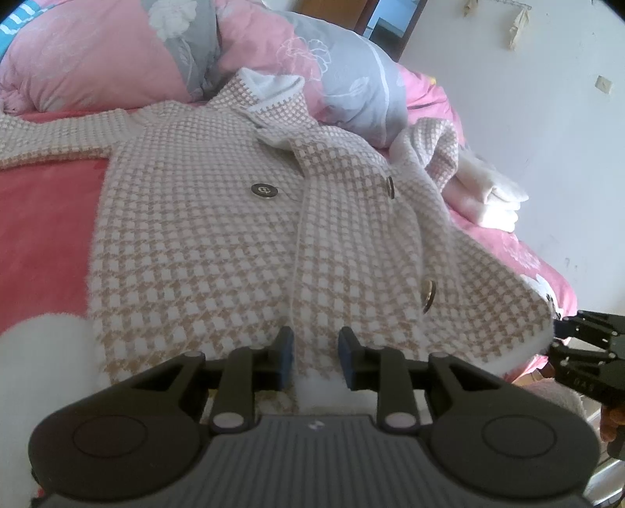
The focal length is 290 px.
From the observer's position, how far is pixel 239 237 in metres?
0.221

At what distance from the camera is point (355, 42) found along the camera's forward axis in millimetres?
505

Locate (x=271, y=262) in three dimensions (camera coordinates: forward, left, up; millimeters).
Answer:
(213, 31, 4)

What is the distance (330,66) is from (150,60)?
0.353m

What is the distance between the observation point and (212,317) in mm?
158

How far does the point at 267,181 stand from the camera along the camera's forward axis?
318 millimetres

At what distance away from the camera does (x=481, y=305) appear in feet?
0.722

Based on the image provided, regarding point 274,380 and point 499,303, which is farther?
point 499,303

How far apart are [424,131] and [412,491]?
2.103 ft

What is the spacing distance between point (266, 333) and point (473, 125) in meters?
1.806

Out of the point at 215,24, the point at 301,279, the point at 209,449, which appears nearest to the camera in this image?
the point at 209,449

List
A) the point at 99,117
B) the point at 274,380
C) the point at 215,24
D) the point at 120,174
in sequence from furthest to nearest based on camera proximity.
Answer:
the point at 215,24 → the point at 99,117 → the point at 120,174 → the point at 274,380

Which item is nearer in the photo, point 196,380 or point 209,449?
point 209,449

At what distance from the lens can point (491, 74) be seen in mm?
1208

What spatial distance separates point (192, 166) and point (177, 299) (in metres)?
0.199

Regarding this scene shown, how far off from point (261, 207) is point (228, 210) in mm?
34

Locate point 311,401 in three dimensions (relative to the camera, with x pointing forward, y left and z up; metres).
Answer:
(0.136, 0.001, -0.066)

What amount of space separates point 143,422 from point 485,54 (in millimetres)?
2051

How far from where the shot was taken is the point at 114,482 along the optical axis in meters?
0.035

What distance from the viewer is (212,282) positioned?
0.178 meters

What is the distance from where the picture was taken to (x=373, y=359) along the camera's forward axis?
105 mm

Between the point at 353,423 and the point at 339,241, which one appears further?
the point at 339,241

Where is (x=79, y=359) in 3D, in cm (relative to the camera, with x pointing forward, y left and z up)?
(11.1, 12.1, -4.7)
